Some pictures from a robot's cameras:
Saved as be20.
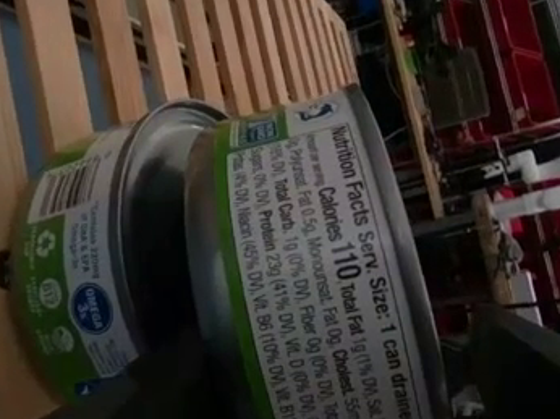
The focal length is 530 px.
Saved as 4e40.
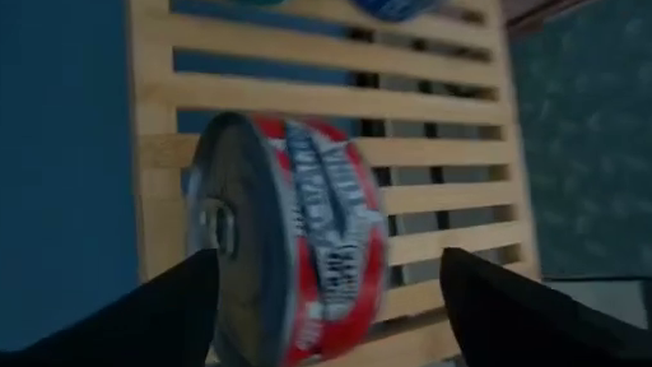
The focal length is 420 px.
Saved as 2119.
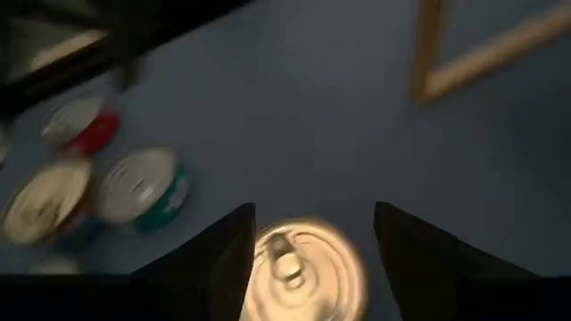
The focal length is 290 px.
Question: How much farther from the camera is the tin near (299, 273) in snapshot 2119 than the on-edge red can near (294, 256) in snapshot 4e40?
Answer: 3.1 inches.

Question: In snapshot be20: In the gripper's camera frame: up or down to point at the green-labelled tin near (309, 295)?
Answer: Up.

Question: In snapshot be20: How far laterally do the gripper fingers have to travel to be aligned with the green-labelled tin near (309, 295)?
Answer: 0.4 inches to the left.

